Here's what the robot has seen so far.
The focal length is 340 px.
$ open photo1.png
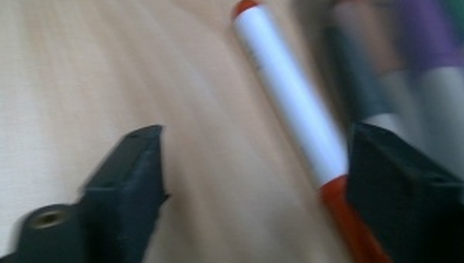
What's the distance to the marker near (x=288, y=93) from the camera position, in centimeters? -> around 12.6 centimeters
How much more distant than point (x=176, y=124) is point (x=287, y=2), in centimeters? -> around 4.8 centimeters
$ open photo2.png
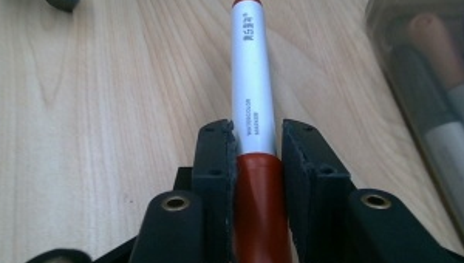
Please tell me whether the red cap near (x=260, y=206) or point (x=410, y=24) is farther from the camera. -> point (x=410, y=24)
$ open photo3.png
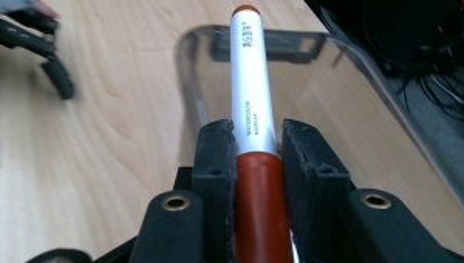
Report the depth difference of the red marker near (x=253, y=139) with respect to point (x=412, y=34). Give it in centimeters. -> around -136.2 centimeters
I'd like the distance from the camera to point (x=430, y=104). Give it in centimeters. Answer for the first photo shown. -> around 11.8 centimeters
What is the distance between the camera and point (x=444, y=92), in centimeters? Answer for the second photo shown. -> around 14.4 centimeters
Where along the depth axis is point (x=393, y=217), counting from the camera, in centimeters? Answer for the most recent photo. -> around 6.4 centimeters
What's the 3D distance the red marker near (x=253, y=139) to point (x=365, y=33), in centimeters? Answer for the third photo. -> around 163.1 centimeters
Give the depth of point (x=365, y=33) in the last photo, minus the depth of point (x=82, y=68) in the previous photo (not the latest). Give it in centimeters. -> 138.3 centimeters
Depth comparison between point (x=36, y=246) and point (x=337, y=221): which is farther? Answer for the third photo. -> point (x=36, y=246)
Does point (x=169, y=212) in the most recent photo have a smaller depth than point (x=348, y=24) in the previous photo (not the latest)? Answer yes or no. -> yes
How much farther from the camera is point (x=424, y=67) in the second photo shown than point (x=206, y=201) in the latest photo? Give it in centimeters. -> 7.5 centimeters
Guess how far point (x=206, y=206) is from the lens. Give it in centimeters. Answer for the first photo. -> around 11.2 centimeters
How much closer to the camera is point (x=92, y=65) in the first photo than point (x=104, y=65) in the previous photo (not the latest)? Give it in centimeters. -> 3.5 centimeters
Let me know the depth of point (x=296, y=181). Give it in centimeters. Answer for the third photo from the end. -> around 12.3 centimeters
